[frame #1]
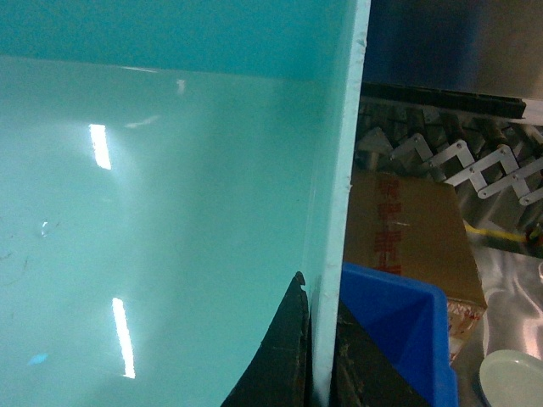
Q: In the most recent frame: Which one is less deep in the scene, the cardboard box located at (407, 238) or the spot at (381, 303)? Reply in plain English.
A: Of the cardboard box located at (407, 238) and the spot at (381, 303), the shallower in depth is the spot at (381, 303).
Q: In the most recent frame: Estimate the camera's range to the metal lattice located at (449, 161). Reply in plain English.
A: The metal lattice located at (449, 161) lies at roughly 1.013 metres from the camera.
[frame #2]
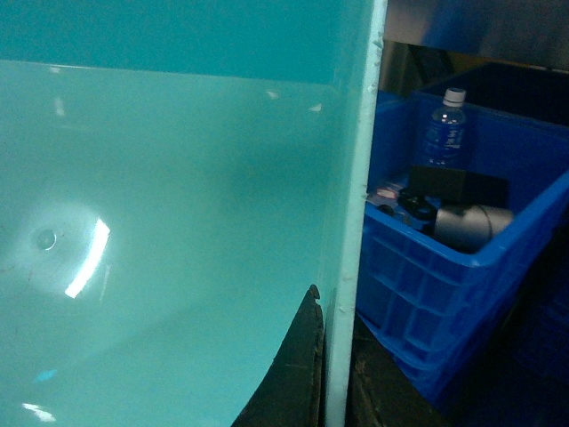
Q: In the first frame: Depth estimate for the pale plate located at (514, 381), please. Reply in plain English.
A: The pale plate located at (514, 381) appears at a camera distance of 0.704 metres.
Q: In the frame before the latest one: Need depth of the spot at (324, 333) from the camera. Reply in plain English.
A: The spot at (324, 333) appears at a camera distance of 0.074 metres.
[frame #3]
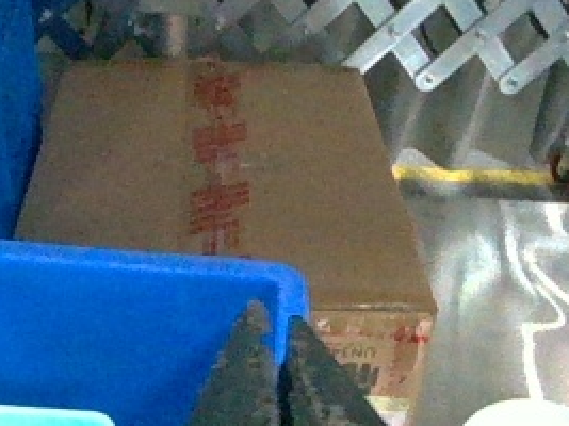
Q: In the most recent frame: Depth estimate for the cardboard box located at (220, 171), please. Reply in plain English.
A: Seen from the camera, the cardboard box located at (220, 171) lies at a depth of 0.890 metres.
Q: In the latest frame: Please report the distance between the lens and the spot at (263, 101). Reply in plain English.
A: Along the camera's viewing axis, the spot at (263, 101) is 1.005 metres out.
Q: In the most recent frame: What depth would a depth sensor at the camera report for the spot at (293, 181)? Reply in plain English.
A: The spot at (293, 181) has a depth from the camera of 0.888 metres.
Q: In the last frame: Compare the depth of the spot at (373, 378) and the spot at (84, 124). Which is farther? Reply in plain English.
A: Of the spot at (373, 378) and the spot at (84, 124), the one farther from the camera is the spot at (84, 124).
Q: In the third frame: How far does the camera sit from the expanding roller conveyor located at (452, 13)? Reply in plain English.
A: The camera is separated from the expanding roller conveyor located at (452, 13) by 1.102 metres.
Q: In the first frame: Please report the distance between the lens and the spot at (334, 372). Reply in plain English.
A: The distance from the camera to the spot at (334, 372) is 0.071 metres.
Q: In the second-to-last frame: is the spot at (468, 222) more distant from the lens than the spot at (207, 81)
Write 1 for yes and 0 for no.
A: 1
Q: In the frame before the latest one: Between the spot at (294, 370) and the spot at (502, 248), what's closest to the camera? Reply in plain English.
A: Weighing the spot at (294, 370) against the spot at (502, 248) for camera distance, the nearer is the spot at (294, 370).
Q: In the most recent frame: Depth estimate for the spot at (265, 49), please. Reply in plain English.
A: The spot at (265, 49) lies at roughly 1.105 metres from the camera.
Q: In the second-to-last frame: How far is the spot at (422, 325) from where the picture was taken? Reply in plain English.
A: Relative to the camera, the spot at (422, 325) sits at a depth of 0.386 metres.
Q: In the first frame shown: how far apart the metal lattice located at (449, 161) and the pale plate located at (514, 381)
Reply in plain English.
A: The pale plate located at (514, 381) lies at a distance from the metal lattice located at (449, 161) of about 0.593 metres.
